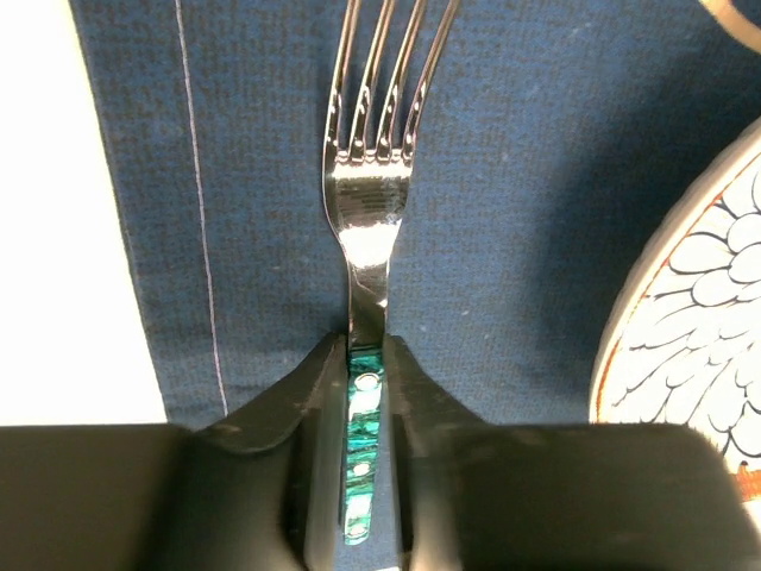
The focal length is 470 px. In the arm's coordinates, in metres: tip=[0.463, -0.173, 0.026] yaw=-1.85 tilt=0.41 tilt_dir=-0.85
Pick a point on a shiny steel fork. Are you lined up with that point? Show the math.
Shiny steel fork: at (371, 202)
Going straight down, the gripper lands at: (365, 342)
Offset right in the image ≈ 0.003 m
Offset up in the image ≈ 0.048 m
Image right, in the arm's axes = (cos(yaw), sin(yaw)) = (cos(-1.85), sin(-1.85)) = (-0.276, -0.961)
Image up, in the arm's axes = (-sin(yaw), cos(yaw)) = (0.961, -0.276)
Move = offset right × image right + offset up × image up = 0.003 × (-0.276, -0.961) + 0.048 × (0.961, -0.276) = (0.045, -0.016) m
Target = tip + move = (0.463, -0.173) + (0.045, -0.016) = (0.508, -0.189) m
Length of the move = √(0.045² + (-0.016)²) = 0.048 m
Lined up (within 0.02 m)? 0.048 ≥ 0.02, so no
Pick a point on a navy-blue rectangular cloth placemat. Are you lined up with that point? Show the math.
Navy-blue rectangular cloth placemat: at (523, 202)
Going straight down, the gripper lands at: (365, 342)
Offset right in the image ≈ 0.049 m
Offset up in the image ≈ 0.042 m
Image right, in the arm's axes = (cos(yaw), sin(yaw)) = (cos(-1.85), sin(-1.85)) = (-0.276, -0.961)
Image up, in the arm's axes = (-sin(yaw), cos(yaw)) = (0.961, -0.276)
Move = offset right × image right + offset up × image up = 0.049 × (-0.276, -0.961) + 0.042 × (0.961, -0.276) = (0.027, -0.059) m
Target = tip + move = (0.463, -0.173) + (0.027, -0.059) = (0.490, -0.232) m
Length of the move = √(0.027² + (-0.059)²) = 0.065 m
Lined up (within 0.02 m)? 0.065 ≥ 0.02, so no
